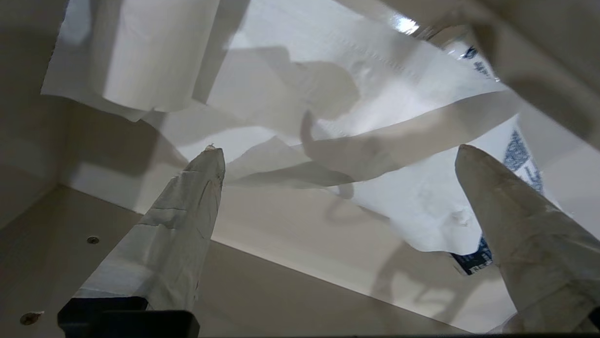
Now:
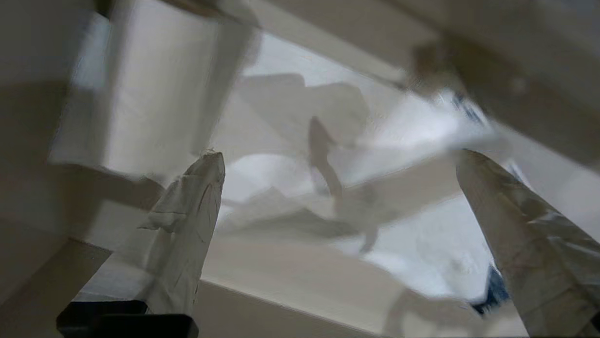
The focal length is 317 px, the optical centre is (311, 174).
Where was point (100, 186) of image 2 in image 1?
[94, 127]
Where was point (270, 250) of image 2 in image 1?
[267, 204]
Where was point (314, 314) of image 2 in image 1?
[306, 272]
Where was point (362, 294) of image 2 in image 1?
[354, 254]
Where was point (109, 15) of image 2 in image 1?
out of view
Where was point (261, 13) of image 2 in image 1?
out of view
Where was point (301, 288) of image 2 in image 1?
[295, 246]
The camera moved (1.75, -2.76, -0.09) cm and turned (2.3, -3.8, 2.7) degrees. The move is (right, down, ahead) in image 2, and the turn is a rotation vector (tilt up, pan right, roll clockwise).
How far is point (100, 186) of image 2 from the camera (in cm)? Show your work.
Match in image 1: (94, 127)
Lens distortion: small
With the camera's turn undone = (94, 127) rotated by (-2.3, 3.8, -2.7) degrees = (123, 151)
Parallax in y = 151 - 186 = -35 px
Pixels from centre = 151 - 174 = -23 px
Depth = (focal length * move down - pixels from centre * move ahead) / parallax = (317 * (-2.76) - (-23) * (-0.09)) / (-35) = (-874.92 - 2.07) / (-35) = -876.99 / (-35) = 25.1 cm
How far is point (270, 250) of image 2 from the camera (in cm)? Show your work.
Match in image 1: (267, 204)
Lens distortion: small
With the camera's turn undone = (267, 204) rotated by (-2.3, 3.8, -2.7) degrees = (290, 218)
Parallax in y = 218 - 250 = -32 px
Pixels from centre = 218 - 174 = 44 px
Depth = (focal length * move down - pixels from centre * move ahead) / parallax = (317 * (-2.76) - 44 * (-0.09)) / (-32) = (-874.92 - (-3.96)) / (-32) = -870.96 / (-32) = 27.2 cm
